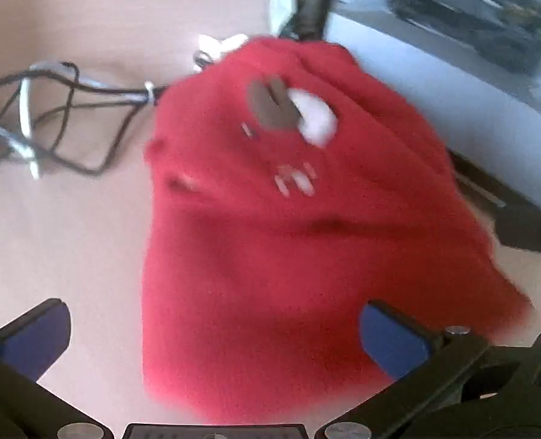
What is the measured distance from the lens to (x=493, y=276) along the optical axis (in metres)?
0.21

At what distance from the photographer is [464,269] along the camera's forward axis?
0.21 metres

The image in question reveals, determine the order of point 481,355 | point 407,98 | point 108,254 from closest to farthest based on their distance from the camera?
point 481,355 → point 108,254 → point 407,98

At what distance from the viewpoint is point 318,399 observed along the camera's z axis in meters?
0.17

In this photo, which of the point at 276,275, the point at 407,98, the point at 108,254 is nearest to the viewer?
the point at 276,275

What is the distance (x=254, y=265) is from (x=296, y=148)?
0.241ft

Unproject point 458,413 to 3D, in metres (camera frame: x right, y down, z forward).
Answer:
(0.032, 0.032, 0.067)

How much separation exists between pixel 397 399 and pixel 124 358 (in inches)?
6.98

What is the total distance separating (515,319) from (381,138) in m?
0.13

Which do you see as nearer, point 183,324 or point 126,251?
point 183,324

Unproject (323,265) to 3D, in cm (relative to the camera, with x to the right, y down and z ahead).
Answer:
(2.5, 2.2, 21.9)

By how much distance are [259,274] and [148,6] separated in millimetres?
302

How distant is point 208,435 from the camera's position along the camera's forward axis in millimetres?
63

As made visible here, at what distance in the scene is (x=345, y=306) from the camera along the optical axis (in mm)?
202

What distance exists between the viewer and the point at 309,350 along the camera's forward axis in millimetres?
187

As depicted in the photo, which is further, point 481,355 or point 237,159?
point 237,159

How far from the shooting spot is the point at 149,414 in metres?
0.20

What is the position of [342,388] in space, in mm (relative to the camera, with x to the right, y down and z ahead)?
(30, 68, 176)

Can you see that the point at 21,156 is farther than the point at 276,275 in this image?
Yes

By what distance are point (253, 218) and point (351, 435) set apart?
0.575ft

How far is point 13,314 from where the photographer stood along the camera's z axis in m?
0.21

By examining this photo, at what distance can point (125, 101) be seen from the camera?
39.9 cm

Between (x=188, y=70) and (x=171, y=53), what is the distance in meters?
0.03
